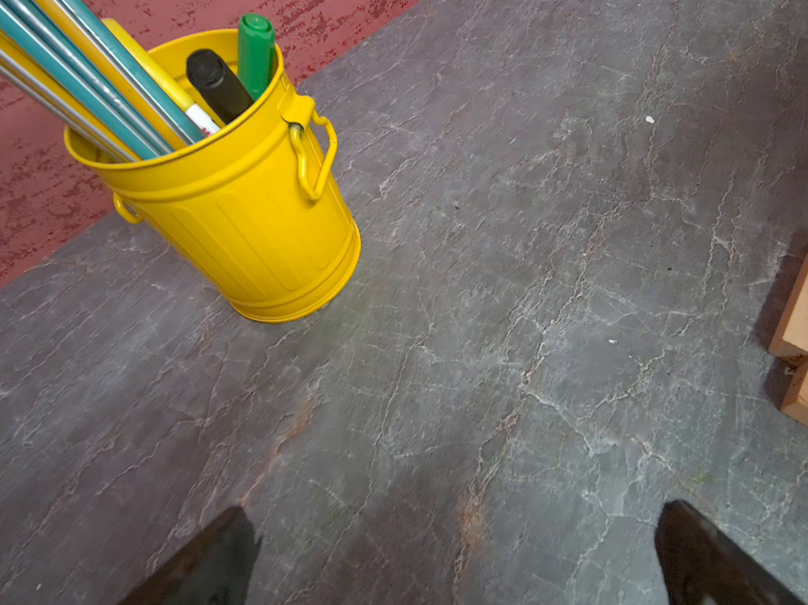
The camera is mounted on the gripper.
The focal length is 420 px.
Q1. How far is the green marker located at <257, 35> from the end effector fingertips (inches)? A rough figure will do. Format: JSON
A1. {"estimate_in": 8}

